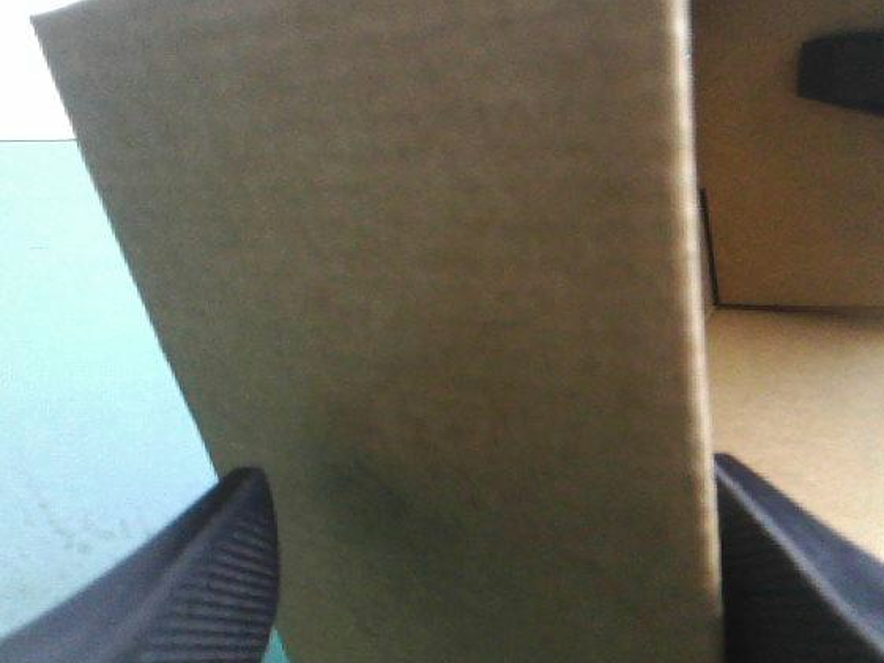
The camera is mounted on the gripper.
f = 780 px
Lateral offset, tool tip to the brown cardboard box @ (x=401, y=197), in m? Approximately 0.010 m left.
